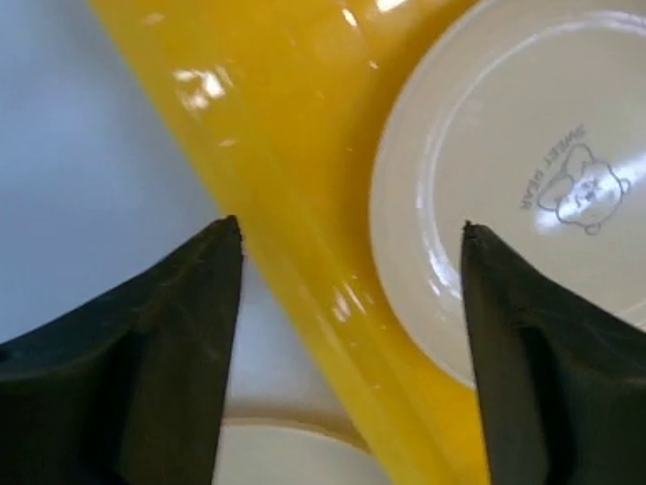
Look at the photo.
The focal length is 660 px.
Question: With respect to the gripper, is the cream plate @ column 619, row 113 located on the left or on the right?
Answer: Easy: right.

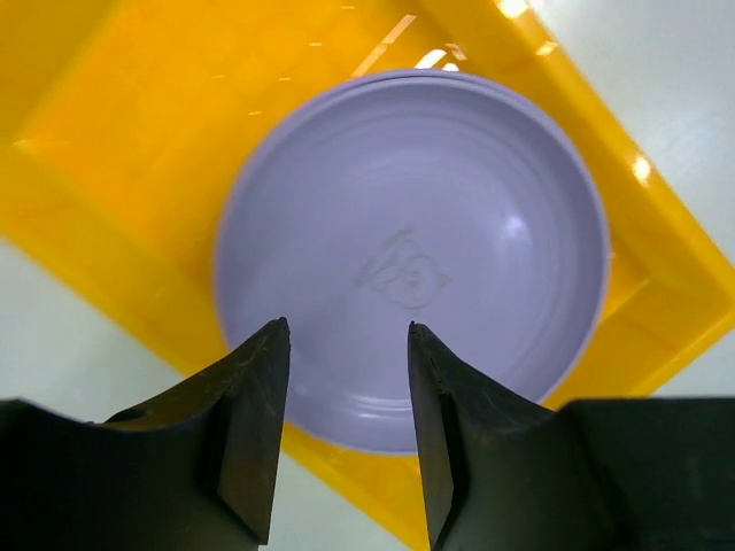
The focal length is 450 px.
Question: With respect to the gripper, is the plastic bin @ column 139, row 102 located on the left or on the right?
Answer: Easy: left.

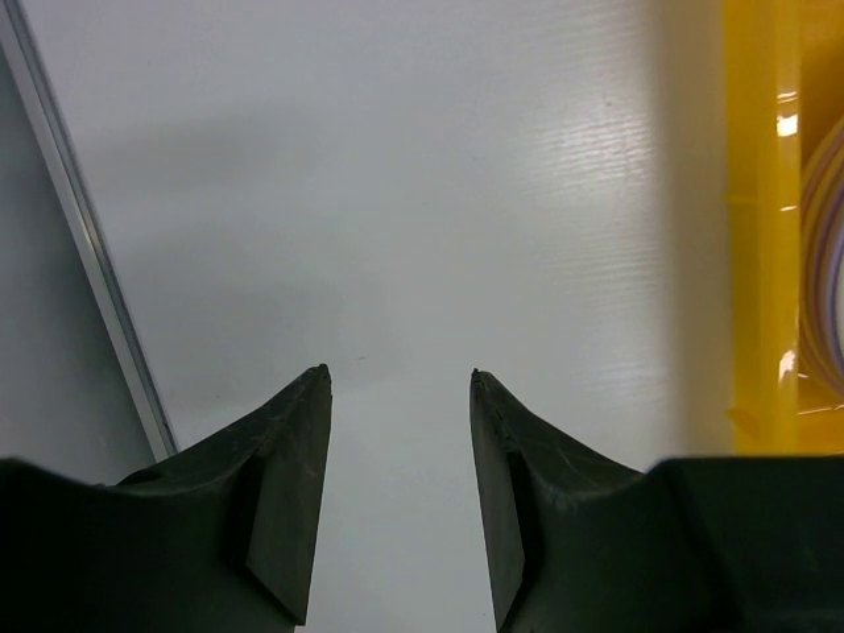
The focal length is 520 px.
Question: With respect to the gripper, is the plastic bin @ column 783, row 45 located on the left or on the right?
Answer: Easy: right.

